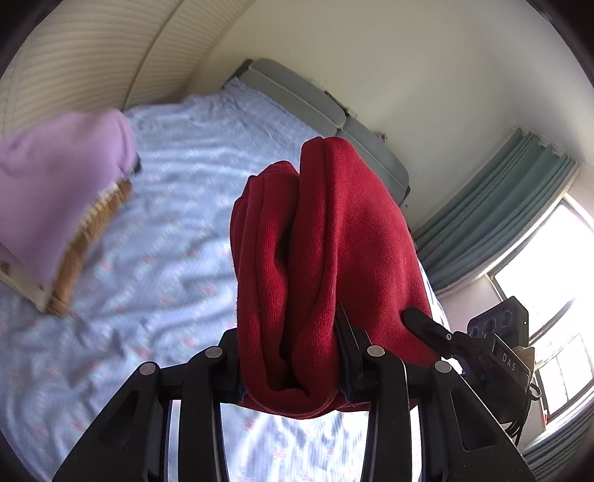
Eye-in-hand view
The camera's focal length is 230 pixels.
the surface at (273, 380) distance from lens	7.5 cm
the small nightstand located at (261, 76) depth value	no small nightstand in this image
pixel of the bed	(178, 267)
depth to the surface at (171, 79)	119.3 cm
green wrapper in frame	no
